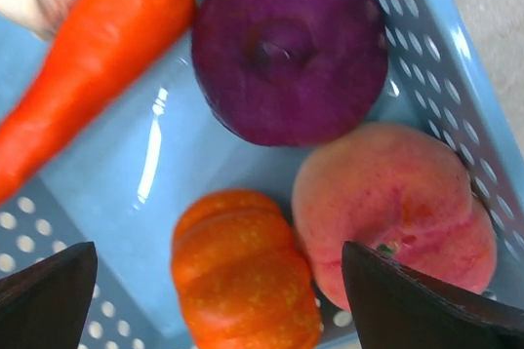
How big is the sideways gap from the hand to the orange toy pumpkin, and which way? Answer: Right: 0.4 inches.
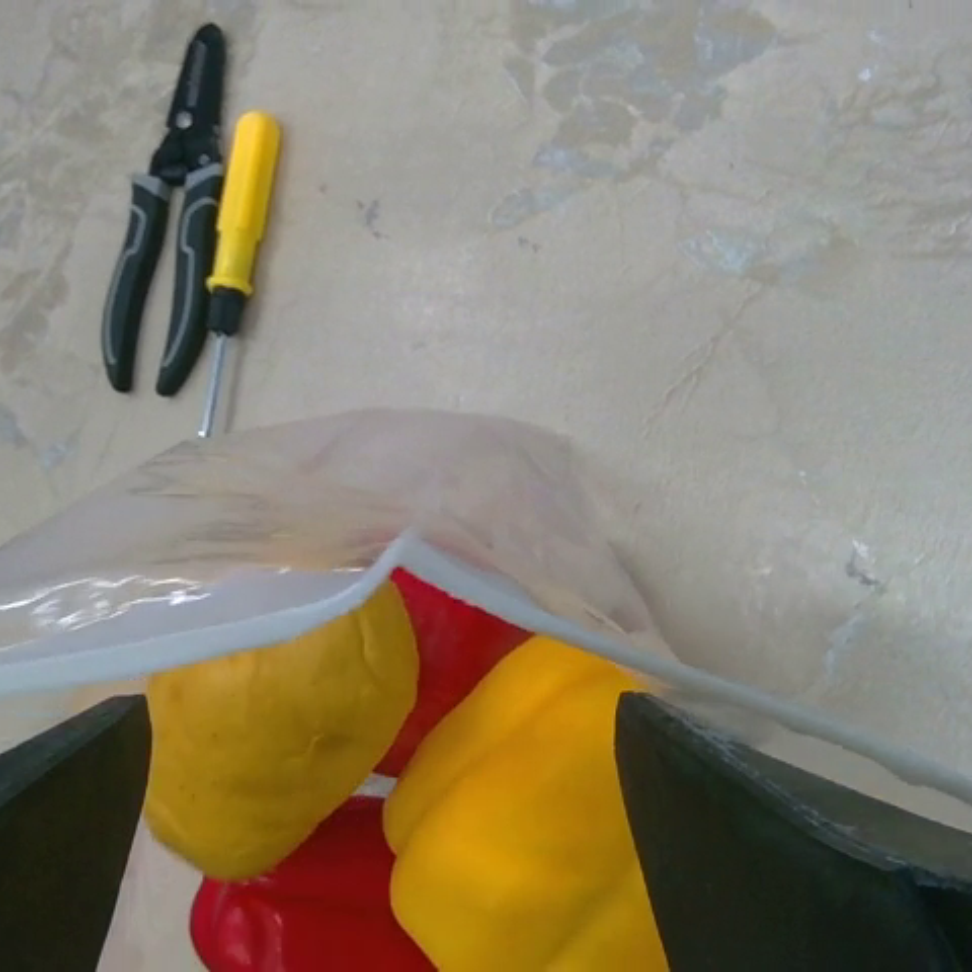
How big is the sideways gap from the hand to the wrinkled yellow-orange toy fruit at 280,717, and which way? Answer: Left: 0.8 inches.
